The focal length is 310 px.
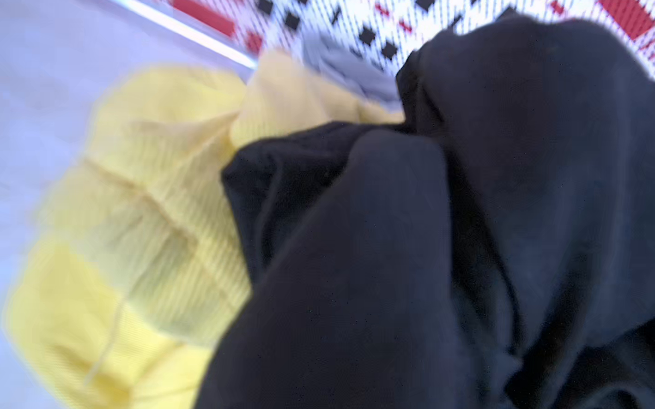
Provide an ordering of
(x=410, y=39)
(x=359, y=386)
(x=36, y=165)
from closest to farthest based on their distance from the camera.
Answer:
(x=359, y=386) < (x=36, y=165) < (x=410, y=39)

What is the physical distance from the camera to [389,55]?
375 millimetres

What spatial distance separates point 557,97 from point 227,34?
41.3 cm

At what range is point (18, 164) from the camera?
0.818 ft

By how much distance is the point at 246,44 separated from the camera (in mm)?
403

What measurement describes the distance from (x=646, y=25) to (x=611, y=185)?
376 mm

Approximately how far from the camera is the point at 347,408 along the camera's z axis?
0.045m

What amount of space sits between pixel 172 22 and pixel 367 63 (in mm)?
219

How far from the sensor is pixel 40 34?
290 mm

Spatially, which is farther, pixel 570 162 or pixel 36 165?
pixel 36 165

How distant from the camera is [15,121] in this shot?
25.9 centimetres

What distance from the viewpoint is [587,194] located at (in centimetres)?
5.4

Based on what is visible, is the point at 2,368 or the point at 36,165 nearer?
the point at 2,368

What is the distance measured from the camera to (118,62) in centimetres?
30.6

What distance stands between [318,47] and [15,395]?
368mm

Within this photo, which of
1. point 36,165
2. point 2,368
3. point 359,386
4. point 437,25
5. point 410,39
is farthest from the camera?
point 410,39

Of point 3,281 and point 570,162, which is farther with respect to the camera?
point 3,281

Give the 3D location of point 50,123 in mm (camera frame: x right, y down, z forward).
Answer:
(-205, -57, 267)

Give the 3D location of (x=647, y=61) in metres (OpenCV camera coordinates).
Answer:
(0.349, -0.147, 0.296)

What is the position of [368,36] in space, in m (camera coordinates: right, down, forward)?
(0.050, -0.182, 0.360)

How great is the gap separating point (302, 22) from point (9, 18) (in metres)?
0.241

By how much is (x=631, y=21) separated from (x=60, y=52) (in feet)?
1.700

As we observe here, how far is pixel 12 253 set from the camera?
22.7 cm
